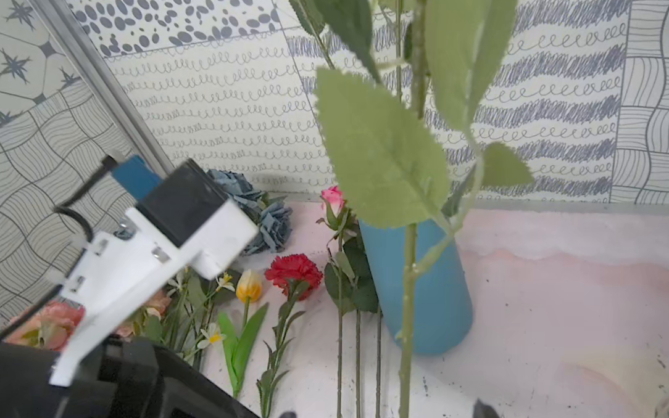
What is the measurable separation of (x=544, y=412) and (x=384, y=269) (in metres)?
0.192

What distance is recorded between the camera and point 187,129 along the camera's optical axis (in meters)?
0.791

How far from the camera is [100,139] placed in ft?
2.609

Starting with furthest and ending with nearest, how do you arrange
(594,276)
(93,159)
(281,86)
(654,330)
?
(93,159) > (281,86) > (594,276) > (654,330)

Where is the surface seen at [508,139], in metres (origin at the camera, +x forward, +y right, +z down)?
(0.529, 0.235, -0.087)

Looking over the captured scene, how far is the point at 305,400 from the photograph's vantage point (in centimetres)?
46.2

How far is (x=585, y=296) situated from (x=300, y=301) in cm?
34.6

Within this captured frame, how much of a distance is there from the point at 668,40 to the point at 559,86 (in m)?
0.109

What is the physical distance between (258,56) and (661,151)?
0.545 meters

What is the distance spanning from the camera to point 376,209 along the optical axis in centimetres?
11.9

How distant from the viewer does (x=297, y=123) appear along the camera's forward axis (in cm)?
66.8

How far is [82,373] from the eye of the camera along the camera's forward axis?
0.163m

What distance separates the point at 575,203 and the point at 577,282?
137mm

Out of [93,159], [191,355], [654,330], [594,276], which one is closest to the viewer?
[654,330]

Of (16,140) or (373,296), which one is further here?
(16,140)

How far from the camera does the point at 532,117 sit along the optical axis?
49.5 centimetres

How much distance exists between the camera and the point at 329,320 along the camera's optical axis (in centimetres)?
52.3

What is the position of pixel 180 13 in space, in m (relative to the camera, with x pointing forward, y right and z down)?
(0.627, -0.221, -0.267)

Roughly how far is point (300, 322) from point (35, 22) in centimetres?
61.2

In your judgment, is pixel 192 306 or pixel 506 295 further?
pixel 192 306

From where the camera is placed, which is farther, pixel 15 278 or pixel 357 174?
pixel 15 278

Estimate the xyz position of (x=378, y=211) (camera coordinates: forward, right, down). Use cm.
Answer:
(11.9, 1.3, 0.1)

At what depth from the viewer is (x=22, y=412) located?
157 mm
